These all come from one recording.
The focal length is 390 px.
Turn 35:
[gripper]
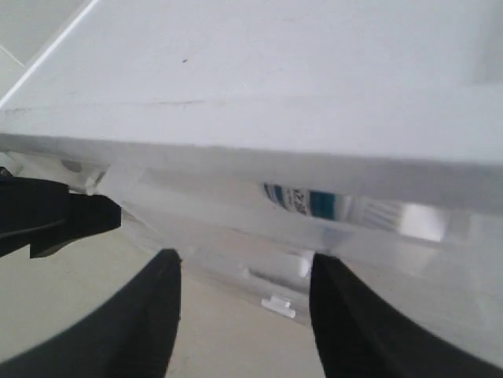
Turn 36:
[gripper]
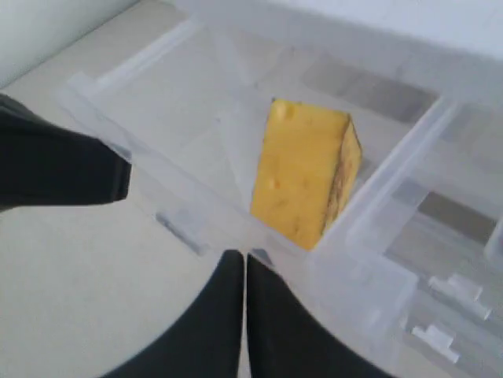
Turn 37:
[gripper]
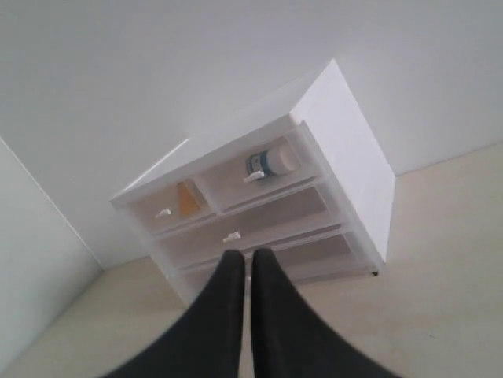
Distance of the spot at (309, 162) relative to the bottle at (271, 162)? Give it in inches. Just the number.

1.9

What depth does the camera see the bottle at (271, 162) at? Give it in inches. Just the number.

19.3

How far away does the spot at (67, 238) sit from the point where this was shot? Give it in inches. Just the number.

44.8

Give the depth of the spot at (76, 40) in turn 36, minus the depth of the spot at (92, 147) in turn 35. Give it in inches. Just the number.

22.2

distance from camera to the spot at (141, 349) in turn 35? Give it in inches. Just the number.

3.1

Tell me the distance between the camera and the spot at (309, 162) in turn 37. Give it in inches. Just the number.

18.5

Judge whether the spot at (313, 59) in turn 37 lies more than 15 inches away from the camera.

Yes.

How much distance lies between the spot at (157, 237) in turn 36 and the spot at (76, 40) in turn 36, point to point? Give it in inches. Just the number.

20.5

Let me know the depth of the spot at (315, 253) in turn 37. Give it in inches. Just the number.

21.5

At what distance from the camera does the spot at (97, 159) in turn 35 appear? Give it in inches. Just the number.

7.4

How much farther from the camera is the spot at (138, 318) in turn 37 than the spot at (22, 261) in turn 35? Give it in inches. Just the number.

5.7

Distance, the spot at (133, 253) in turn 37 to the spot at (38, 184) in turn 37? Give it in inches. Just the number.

12.9

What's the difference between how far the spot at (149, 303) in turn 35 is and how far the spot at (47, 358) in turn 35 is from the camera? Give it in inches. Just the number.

0.9

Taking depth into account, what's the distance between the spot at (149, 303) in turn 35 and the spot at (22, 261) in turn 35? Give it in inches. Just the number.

25.0

